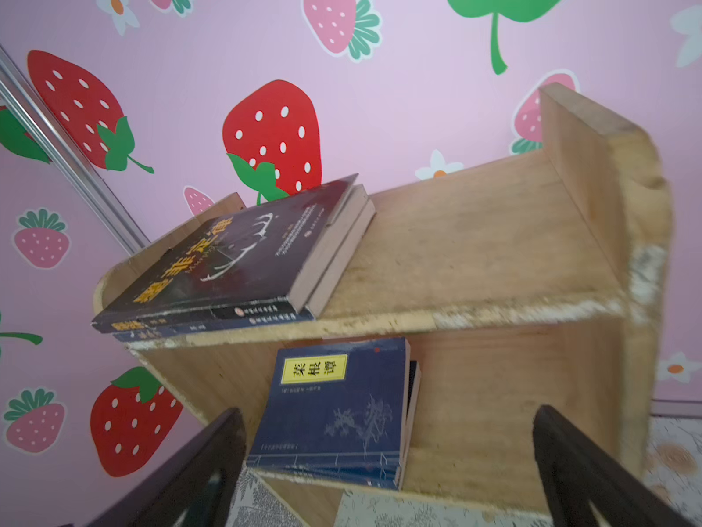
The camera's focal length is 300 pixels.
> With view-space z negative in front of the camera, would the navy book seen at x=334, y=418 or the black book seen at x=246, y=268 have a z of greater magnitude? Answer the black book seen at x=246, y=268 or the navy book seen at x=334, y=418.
The navy book.
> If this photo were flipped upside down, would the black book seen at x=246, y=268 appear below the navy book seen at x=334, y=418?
Yes.
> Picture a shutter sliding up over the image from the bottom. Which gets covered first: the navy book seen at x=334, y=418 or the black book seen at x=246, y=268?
The navy book.
